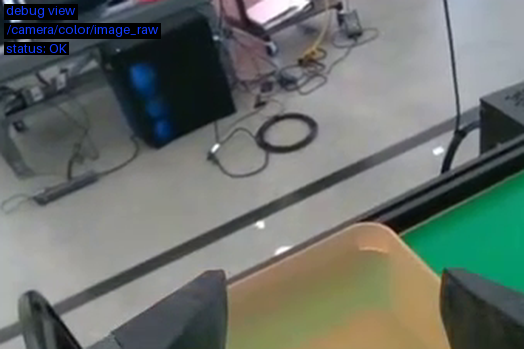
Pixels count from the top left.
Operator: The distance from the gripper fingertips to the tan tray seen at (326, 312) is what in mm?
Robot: 224 millimeters in a straight line.
